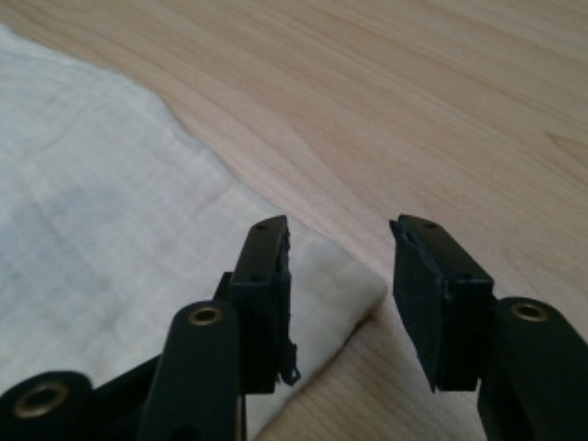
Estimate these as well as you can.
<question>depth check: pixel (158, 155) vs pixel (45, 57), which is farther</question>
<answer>pixel (45, 57)</answer>
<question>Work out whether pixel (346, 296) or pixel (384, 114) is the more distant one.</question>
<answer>pixel (384, 114)</answer>
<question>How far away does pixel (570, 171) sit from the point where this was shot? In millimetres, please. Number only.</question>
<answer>143</answer>
